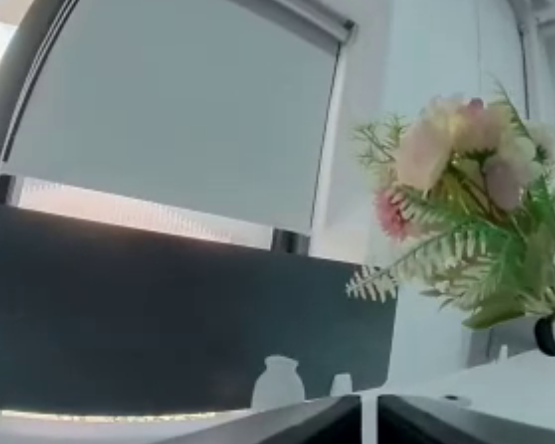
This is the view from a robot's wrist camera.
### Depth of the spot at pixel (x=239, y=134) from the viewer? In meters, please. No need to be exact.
0.72 meters.

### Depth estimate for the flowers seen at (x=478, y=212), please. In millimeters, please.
130 millimeters.

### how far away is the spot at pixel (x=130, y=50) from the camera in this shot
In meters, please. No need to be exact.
0.62 meters.

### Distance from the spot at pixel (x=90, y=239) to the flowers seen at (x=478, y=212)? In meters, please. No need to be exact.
0.38 meters.

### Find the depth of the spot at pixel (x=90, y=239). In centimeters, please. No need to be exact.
34 centimeters.

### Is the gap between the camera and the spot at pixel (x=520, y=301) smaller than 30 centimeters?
Yes.

